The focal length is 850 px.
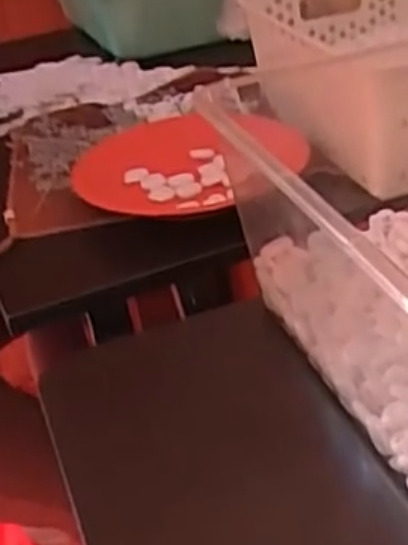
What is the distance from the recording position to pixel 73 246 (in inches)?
27.45

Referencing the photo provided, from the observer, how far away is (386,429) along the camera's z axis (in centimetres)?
40.7

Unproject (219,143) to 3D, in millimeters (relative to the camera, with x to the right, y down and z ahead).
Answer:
(14, -111, 745)

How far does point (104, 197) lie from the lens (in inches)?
27.88

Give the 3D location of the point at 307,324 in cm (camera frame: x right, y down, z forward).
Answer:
(6.1, 3.0, 48.9)

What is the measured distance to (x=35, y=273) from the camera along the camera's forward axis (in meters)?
0.733

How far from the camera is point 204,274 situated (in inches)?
25.14

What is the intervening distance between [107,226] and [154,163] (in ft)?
0.279

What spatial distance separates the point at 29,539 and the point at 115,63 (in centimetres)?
55.8

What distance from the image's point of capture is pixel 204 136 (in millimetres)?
758

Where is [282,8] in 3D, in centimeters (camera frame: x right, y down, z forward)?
(7.9, -26.1, 85.8)

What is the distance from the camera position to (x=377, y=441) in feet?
1.360

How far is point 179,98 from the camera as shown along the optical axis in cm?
86.6

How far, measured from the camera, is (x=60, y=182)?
2.465 feet

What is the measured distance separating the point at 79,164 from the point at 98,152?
20 mm
